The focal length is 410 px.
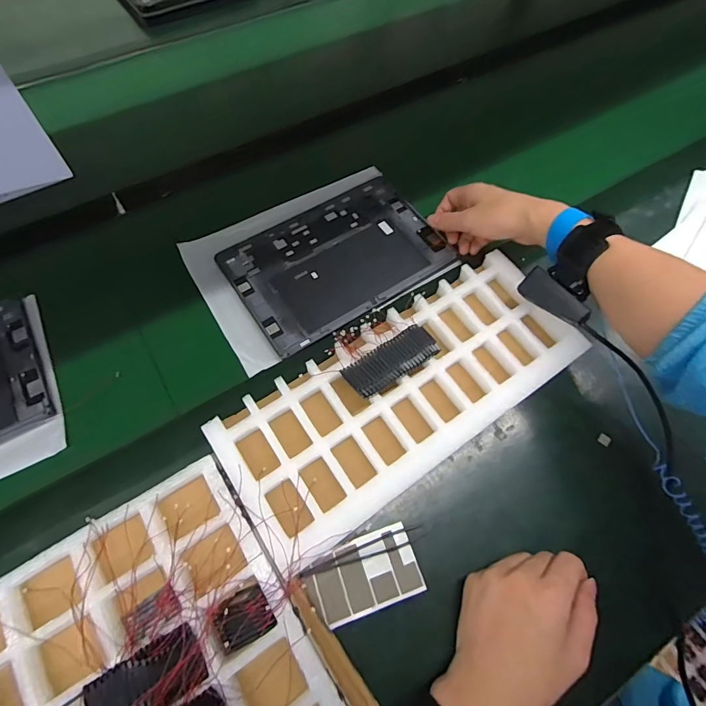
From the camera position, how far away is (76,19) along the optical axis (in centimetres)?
156.5

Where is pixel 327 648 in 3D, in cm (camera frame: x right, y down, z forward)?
(-2.0, 23.7, 32.8)

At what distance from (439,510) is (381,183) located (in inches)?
16.45

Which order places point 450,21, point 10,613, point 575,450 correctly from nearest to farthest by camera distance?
point 10,613 < point 575,450 < point 450,21

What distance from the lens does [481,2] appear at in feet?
3.349

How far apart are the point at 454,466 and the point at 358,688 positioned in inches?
7.66

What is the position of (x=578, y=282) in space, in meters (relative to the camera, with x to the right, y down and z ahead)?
(0.215, -0.067, 0.391)

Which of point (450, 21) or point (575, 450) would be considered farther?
point (450, 21)

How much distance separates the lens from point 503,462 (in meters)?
0.403

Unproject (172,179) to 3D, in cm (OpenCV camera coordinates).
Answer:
(-27.2, -26.1, 61.7)

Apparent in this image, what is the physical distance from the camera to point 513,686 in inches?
11.08

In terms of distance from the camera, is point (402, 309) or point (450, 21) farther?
point (450, 21)

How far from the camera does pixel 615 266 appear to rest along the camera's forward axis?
0.360 meters

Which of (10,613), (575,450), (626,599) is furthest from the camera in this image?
(575,450)

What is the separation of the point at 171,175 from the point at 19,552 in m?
0.515

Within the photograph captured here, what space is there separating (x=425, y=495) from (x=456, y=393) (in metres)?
0.102

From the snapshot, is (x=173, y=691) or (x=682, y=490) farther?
(x=682, y=490)

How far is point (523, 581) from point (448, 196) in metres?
0.410

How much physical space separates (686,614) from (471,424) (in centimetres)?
23.0

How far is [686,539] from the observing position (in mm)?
367

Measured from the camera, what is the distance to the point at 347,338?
0.408 meters

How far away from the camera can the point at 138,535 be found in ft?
1.084

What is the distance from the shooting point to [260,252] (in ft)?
1.660
